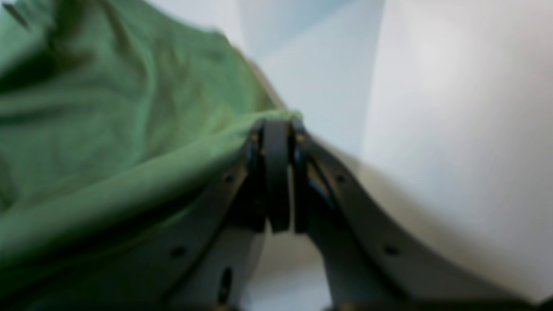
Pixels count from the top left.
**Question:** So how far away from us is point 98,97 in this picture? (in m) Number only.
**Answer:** 0.228

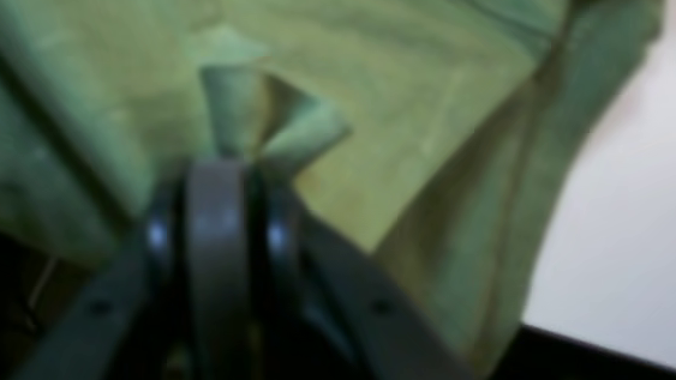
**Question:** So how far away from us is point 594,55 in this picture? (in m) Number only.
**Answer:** 0.236

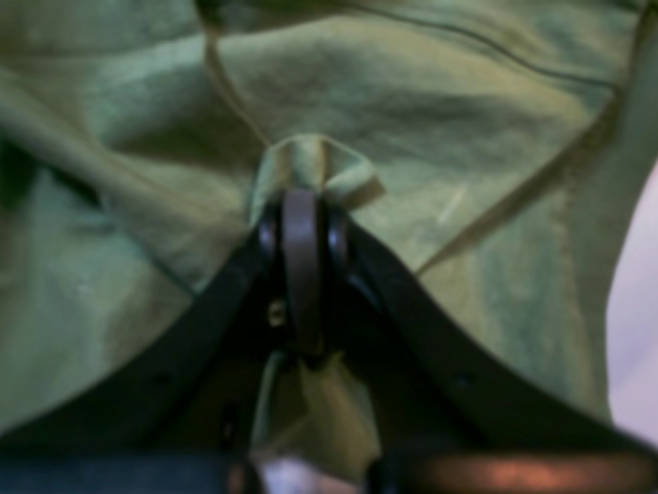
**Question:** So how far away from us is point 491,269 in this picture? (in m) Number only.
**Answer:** 0.117

